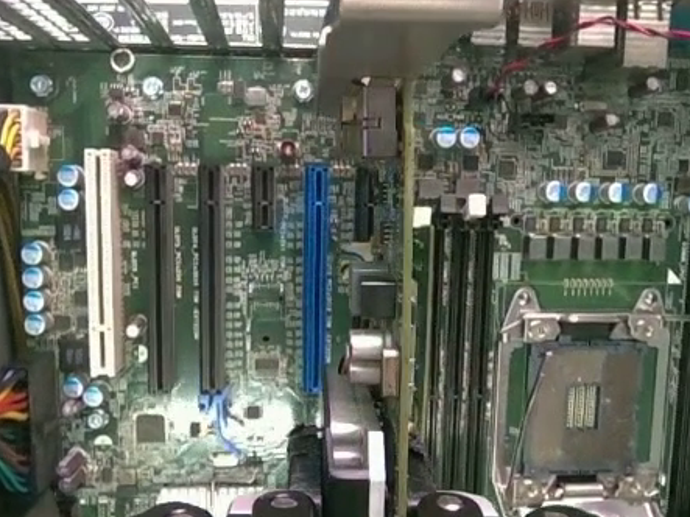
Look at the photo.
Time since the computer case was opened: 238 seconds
### What's the z-distance of pixel x=221, y=196 from the camera in cm? Format: JSON
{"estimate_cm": 23.5}

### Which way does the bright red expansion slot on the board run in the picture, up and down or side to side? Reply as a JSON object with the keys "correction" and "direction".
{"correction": "There is no red slot; the brightly coloured one is blue.", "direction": "up and down"}

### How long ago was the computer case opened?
238 seconds

### Tell me the distance from the viewpoint to pixel x=564, y=488. Use cm. Format: JSON
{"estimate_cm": 26.3}

### I'd like the distance from the camera to pixel x=239, y=142. Use cm. Format: JSON
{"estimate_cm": 24.0}

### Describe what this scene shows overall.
This is a close view of the inside of a computer, with a green motherboard covered in slots, chips and capacitors. A circuit card stands edge-on near the middle, and a metal-framed processor socket is at the right. Bundles of coloured wires come in along the left edge.

### Depth reading at the open processor socket located at x=589, y=408 in cm? Format: JSON
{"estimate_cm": 26.6}

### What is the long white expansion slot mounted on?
A green circuit board

